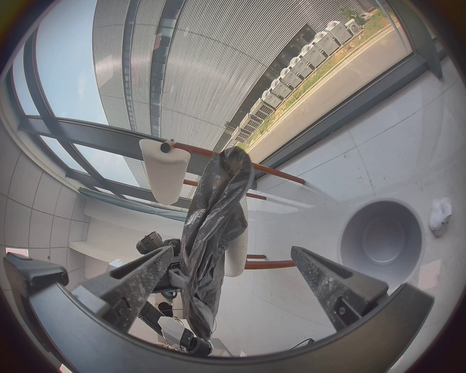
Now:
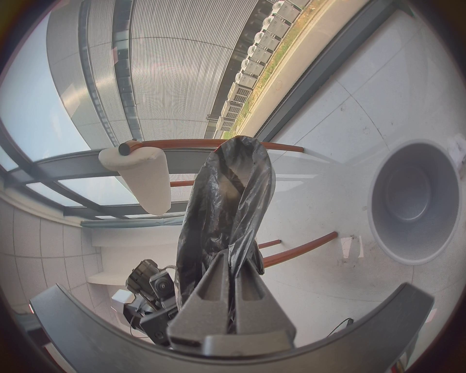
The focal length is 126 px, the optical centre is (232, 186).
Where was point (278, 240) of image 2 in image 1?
[263, 255]
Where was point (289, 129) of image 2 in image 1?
[296, 161]
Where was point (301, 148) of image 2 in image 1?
[303, 180]
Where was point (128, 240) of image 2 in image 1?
[118, 219]
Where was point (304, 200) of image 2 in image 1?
[294, 226]
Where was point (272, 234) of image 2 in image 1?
[258, 249]
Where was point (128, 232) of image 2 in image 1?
[122, 211]
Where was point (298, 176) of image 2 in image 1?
[294, 203]
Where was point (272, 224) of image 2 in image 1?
[261, 240]
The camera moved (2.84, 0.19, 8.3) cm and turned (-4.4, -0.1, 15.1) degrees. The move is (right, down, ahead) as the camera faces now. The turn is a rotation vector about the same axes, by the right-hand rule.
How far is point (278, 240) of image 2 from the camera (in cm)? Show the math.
In image 1: (263, 255)
Lens distortion: too large to triangulate
Depth ≈ 69.4 cm
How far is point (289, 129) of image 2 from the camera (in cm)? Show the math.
In image 1: (296, 161)
Lens distortion: too large to triangulate
Depth ≈ 61.4 cm
